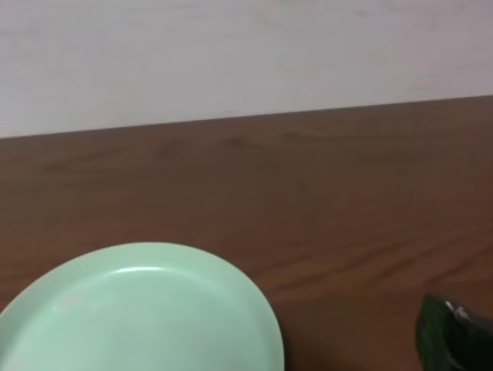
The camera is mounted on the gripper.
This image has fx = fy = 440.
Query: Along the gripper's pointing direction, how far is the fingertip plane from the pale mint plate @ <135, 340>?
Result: 15.2 cm
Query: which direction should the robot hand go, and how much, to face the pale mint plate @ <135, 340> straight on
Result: 3.6 cm left, then 15.3 cm down
